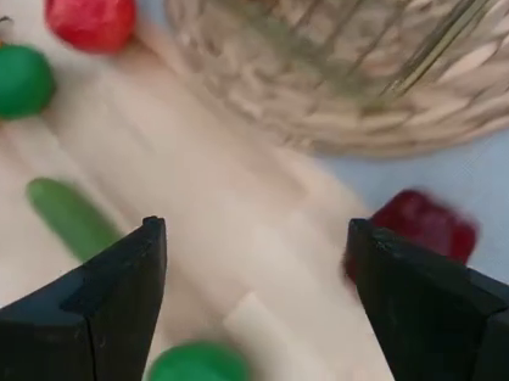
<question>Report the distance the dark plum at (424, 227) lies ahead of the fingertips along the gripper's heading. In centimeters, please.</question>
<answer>10.9 cm</answer>
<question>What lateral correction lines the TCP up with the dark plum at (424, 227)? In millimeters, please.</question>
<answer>107 mm right</answer>
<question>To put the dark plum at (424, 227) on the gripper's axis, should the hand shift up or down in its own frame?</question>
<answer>down</answer>
